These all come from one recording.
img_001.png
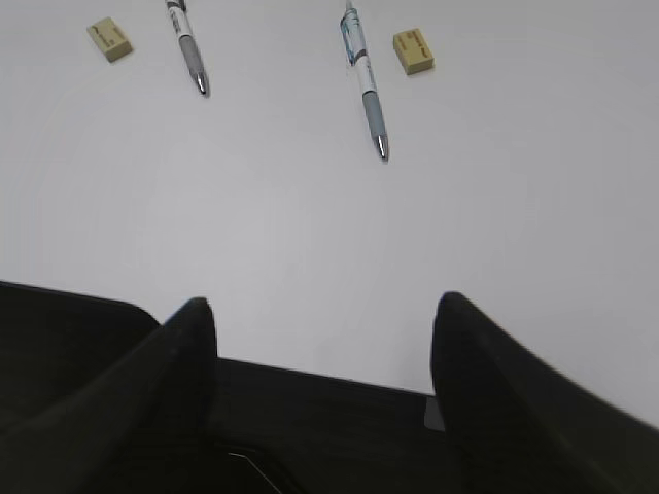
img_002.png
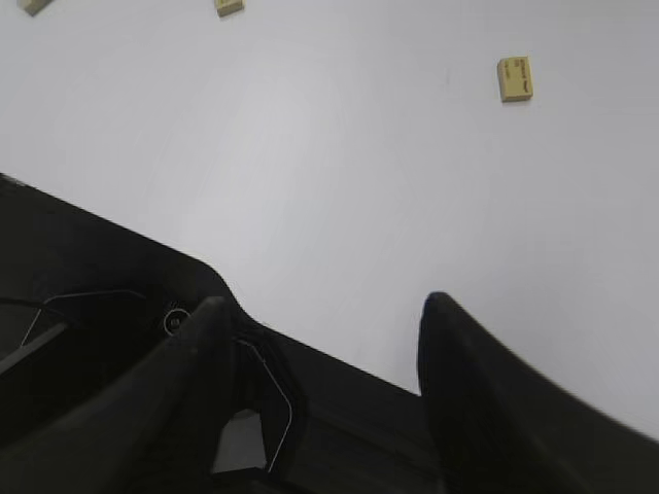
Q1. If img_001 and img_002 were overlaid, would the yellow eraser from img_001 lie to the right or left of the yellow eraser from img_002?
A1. left

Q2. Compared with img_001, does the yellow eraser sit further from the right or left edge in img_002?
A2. left

